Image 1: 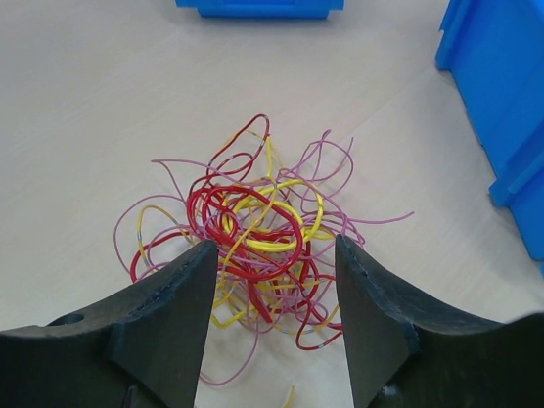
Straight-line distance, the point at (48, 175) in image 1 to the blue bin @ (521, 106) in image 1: 33.6 centimetres.
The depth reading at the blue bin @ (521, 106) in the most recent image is 23.2 centimetres.
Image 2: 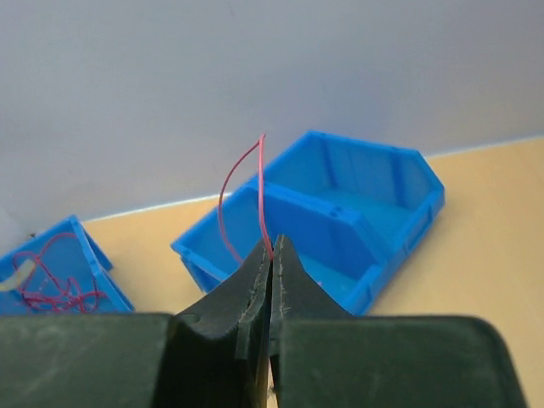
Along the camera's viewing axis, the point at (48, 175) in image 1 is 30.0 centimetres out.
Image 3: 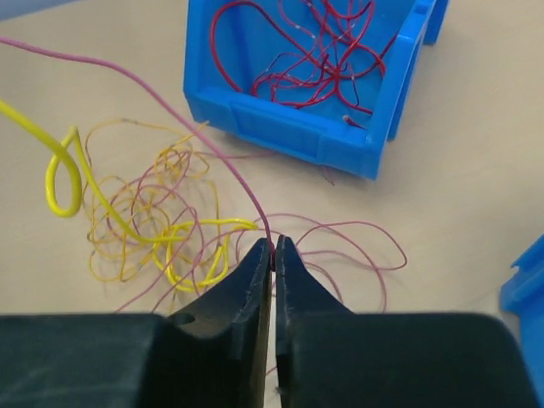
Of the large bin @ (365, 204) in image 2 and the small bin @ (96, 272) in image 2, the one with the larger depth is the large bin.
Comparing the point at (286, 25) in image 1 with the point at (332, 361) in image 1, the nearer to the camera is the point at (332, 361) in image 1.
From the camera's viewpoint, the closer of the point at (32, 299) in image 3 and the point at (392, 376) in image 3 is the point at (392, 376) in image 3.
